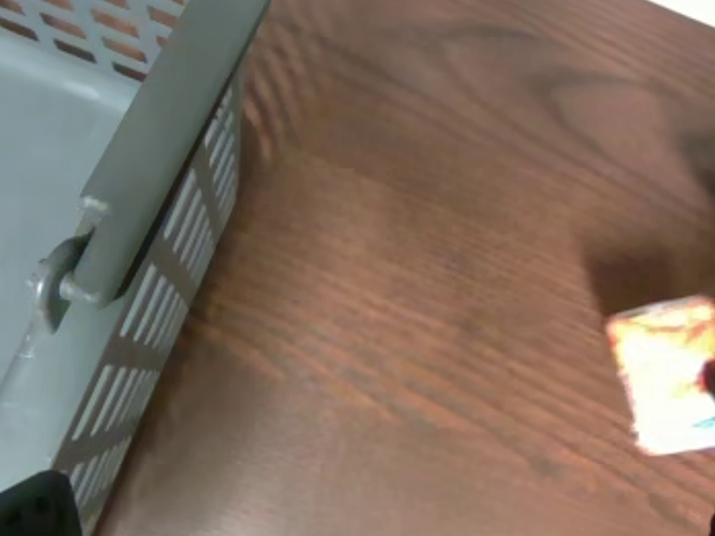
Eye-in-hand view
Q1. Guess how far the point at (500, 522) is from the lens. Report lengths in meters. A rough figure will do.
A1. approx. 0.41 meters

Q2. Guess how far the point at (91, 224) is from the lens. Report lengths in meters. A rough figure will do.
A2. approx. 0.15 meters

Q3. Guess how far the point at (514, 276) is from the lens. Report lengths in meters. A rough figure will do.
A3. approx. 0.44 meters

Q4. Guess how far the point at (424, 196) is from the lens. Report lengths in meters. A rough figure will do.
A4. approx. 0.45 meters

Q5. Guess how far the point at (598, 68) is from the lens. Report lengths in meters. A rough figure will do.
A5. approx. 0.48 meters

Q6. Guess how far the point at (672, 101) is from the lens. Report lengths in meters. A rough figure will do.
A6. approx. 0.47 meters

